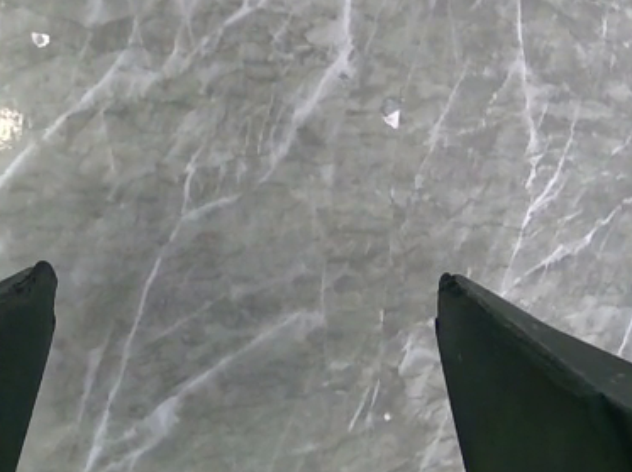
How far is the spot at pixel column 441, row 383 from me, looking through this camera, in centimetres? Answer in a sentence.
The distance between the lens and the spot at pixel column 441, row 383 is 37.8 cm.

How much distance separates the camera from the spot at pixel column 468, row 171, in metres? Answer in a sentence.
The spot at pixel column 468, row 171 lies at roughly 0.372 m from the camera.

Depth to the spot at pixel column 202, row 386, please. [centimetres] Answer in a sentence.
The camera is separated from the spot at pixel column 202, row 386 by 32.1 cm.

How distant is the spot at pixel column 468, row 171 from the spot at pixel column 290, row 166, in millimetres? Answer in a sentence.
The segment joining the spot at pixel column 290, row 166 and the spot at pixel column 468, row 171 has a length of 106 mm.

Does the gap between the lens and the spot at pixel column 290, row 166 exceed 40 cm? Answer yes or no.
No

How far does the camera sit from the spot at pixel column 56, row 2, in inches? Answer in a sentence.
The spot at pixel column 56, row 2 appears at a camera distance of 10.9 in.

